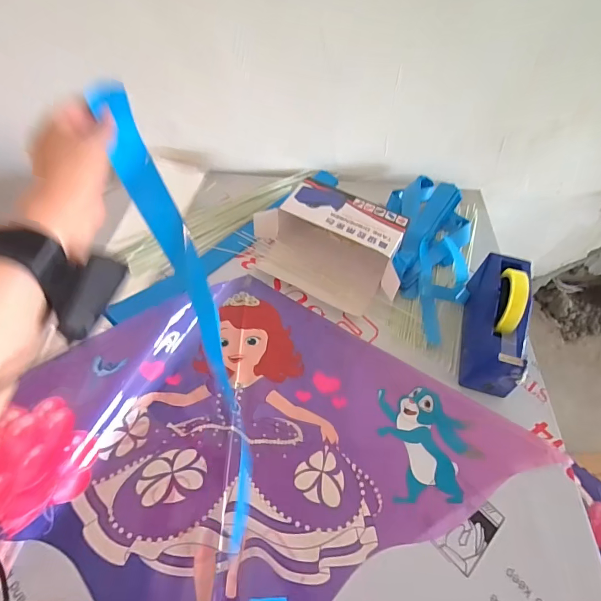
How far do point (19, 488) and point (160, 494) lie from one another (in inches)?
6.37

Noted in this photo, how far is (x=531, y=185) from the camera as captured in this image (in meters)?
0.870

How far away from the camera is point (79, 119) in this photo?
0.360m

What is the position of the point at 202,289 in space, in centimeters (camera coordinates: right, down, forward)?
(-10.8, -1.2, 43.7)

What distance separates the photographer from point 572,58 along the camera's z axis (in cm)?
68.8

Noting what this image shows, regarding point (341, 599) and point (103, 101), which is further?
point (341, 599)

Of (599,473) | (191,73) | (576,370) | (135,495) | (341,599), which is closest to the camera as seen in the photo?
(341,599)

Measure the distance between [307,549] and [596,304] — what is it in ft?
4.085

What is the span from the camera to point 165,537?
1.570 feet

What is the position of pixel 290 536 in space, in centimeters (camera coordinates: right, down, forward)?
(-1.2, 28.8, 48.6)

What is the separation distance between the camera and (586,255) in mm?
1068

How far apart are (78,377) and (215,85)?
1.930 ft

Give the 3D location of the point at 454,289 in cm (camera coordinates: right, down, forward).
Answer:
(26.8, -2.0, 69.2)

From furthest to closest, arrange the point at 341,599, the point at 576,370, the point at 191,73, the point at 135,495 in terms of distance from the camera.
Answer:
the point at 576,370
the point at 191,73
the point at 135,495
the point at 341,599

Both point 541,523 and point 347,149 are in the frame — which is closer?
point 541,523

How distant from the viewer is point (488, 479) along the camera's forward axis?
0.532 metres

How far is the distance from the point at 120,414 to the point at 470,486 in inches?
18.87

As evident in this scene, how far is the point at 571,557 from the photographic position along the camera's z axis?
1.609 ft

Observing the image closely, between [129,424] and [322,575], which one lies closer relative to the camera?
[322,575]

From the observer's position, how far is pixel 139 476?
513 mm

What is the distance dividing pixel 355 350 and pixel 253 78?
0.564 meters

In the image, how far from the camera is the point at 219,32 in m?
0.728

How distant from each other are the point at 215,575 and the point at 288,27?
86.1 centimetres
